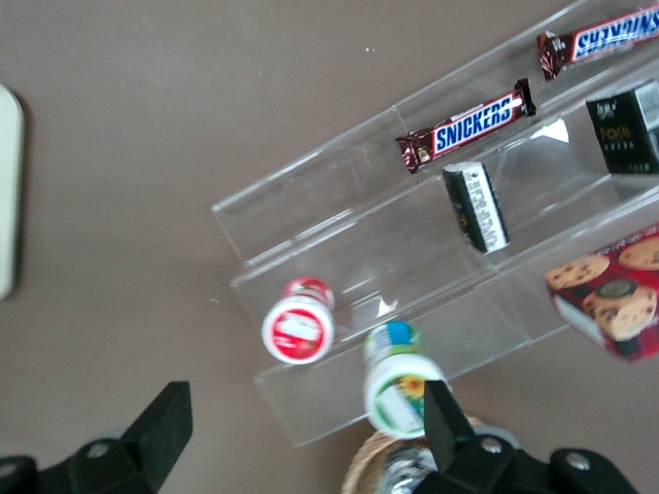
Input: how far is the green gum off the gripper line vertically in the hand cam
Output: Down 5.1 cm.
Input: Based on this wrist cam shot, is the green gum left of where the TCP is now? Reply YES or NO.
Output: NO.
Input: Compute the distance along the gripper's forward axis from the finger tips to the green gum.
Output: Approximately 9.9 cm.
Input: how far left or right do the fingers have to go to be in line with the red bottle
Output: Left 1.9 cm.
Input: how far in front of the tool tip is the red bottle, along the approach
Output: Approximately 16.3 cm.
